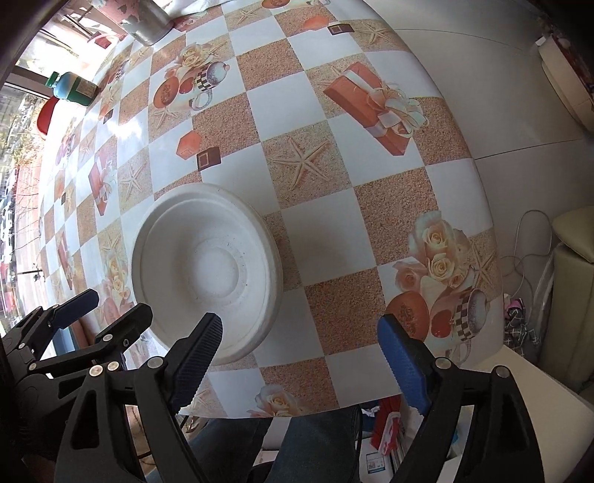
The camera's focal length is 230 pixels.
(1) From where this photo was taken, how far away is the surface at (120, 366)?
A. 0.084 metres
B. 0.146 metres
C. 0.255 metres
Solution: A
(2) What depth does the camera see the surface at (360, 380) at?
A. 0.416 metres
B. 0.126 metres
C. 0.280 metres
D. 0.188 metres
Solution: D
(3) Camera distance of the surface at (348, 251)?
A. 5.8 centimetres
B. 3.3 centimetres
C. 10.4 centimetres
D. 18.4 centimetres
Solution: D
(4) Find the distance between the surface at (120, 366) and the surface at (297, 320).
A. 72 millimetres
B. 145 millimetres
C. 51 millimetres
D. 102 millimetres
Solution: B
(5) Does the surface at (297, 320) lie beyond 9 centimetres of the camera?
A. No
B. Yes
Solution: B
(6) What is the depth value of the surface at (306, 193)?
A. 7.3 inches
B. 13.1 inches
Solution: A
